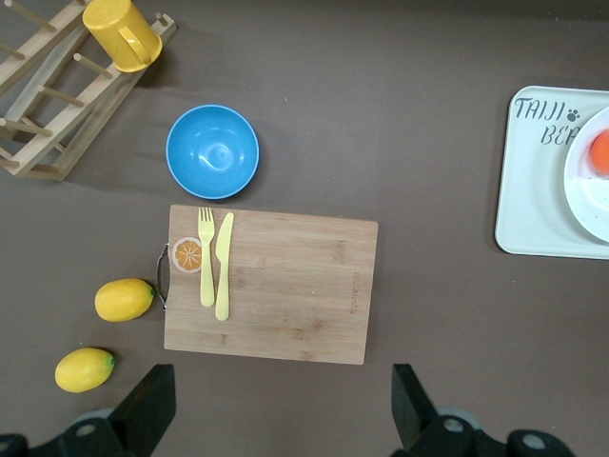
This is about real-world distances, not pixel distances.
* **est. distance point [268, 300] to point [169, 270]:** 16.5 cm
* **lens-to-point [42, 248] distance:** 59.7 cm
* **depth reading for point [189, 332]:** 59.9 cm
* **camera-to-point [594, 266] distance:** 61.4 cm
